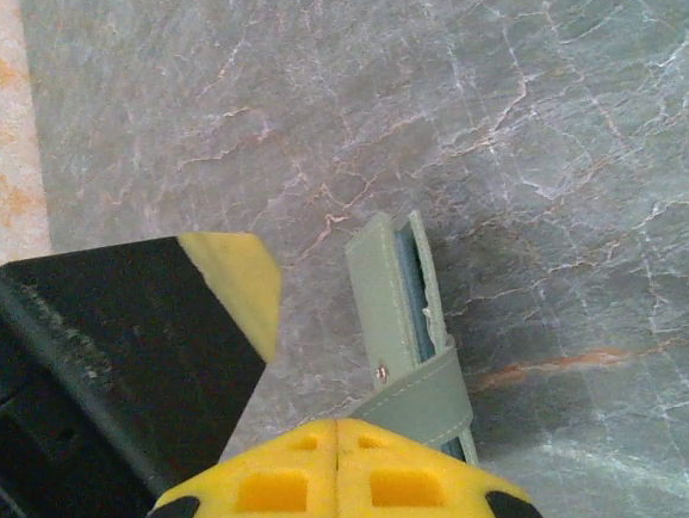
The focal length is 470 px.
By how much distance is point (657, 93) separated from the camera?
0.451 feet

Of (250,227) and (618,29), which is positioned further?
(250,227)

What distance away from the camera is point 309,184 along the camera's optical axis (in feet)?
0.778

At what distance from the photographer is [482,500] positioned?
0.062 m

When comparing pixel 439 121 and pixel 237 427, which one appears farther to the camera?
pixel 237 427

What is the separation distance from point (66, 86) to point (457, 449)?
0.477 m

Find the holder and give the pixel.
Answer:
[398, 304]

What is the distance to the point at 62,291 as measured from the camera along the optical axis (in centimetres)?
8.5

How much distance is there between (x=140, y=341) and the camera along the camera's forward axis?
0.301 feet

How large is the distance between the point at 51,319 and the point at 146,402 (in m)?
0.023

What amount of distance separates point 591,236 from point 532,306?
0.032 m

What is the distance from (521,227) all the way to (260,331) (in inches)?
4.15

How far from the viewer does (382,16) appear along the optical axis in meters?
0.197

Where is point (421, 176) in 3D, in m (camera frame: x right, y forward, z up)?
(0.032, 0.193, 0.034)

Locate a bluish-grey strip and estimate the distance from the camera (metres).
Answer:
(411, 281), 0.144 metres

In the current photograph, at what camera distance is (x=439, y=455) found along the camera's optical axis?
74mm

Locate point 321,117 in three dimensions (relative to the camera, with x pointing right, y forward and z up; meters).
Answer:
(-0.011, 0.226, 0.068)

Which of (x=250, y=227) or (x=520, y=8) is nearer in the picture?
(x=520, y=8)

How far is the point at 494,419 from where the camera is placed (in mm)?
183
